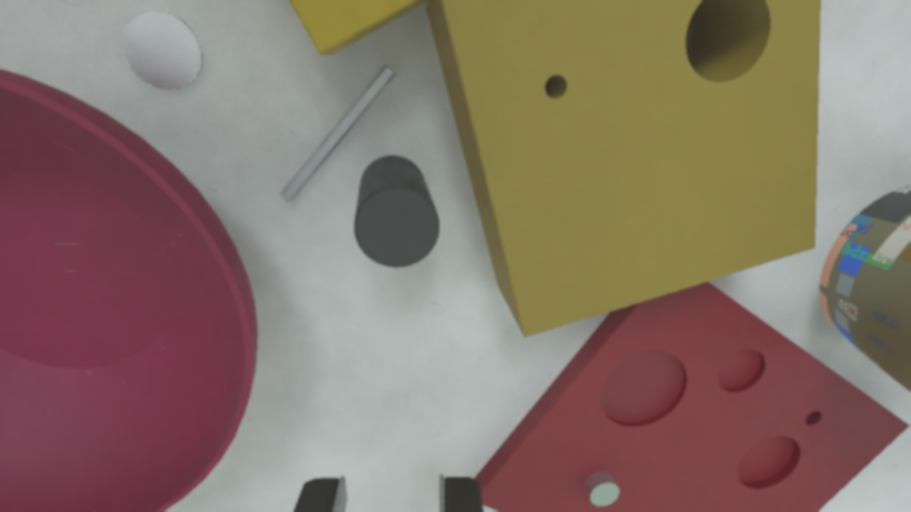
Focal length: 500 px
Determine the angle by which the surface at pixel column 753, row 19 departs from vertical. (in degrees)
0

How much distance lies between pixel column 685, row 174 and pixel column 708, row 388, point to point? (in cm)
13

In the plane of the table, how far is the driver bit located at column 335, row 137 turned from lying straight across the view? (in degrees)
48

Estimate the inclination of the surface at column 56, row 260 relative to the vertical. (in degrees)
90

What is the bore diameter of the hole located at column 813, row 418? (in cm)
1

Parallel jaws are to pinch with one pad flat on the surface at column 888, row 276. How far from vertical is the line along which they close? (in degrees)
83

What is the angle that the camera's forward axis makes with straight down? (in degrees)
23

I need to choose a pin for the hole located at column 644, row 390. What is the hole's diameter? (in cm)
4

